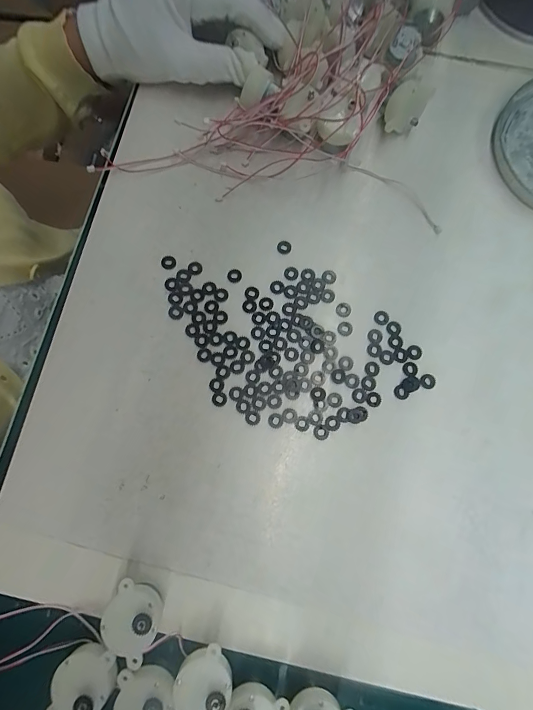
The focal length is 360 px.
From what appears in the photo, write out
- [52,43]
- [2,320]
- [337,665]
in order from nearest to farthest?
[337,665]
[2,320]
[52,43]

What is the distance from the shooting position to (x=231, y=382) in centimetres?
25.5

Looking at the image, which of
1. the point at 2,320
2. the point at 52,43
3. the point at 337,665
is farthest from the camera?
the point at 52,43

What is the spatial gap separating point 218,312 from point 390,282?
0.13m

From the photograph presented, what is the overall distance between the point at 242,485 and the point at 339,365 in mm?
107

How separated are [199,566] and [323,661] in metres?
0.10

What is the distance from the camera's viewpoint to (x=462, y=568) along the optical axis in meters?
0.23

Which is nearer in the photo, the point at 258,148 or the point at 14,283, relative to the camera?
the point at 14,283

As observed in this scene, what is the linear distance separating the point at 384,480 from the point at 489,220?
0.21m

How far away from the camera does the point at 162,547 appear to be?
0.771ft

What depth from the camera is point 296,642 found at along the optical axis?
0.22 metres

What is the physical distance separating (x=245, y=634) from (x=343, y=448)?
132 millimetres

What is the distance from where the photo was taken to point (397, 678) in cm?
22.1

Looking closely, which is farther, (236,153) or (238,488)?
(236,153)

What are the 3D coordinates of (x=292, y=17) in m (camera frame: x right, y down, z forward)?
(0.020, -0.261, 0.279)

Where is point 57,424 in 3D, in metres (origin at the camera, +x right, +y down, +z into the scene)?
(-0.141, 0.047, 0.244)

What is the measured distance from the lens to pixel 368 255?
0.889ft

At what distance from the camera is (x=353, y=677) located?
0.724ft

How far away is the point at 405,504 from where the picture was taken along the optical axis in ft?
0.79

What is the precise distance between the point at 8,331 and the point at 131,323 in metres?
0.09

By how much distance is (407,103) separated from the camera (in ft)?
0.89

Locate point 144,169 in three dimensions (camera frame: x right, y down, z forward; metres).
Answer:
(-0.095, -0.144, 0.281)
